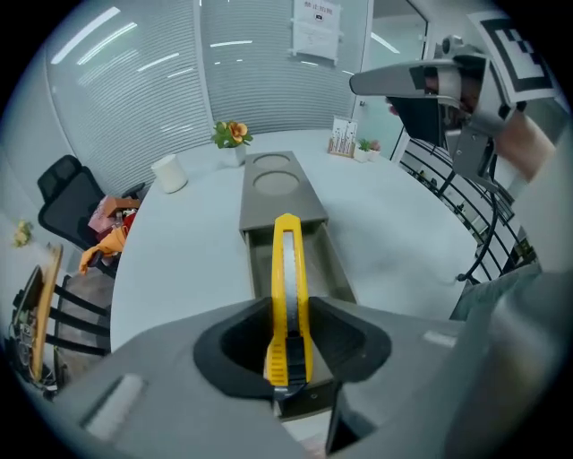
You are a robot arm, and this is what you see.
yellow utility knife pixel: 288,287
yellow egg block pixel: no yellow egg block in view
